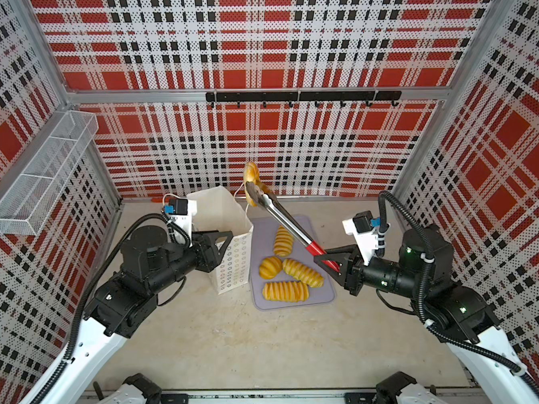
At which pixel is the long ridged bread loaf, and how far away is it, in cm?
(302, 273), 95.3 cm
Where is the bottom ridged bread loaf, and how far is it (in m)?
(275, 291), 0.919 m
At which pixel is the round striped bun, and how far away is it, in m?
(270, 266), 0.978 m
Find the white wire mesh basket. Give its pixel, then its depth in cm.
(25, 208), 69.6 cm
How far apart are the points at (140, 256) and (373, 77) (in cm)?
86.9
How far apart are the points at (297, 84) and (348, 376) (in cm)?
86.8
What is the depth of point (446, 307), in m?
0.435
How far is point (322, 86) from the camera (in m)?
0.916
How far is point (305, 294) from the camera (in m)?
0.923
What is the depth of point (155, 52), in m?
0.830
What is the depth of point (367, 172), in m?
1.191
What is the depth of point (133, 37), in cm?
80.2
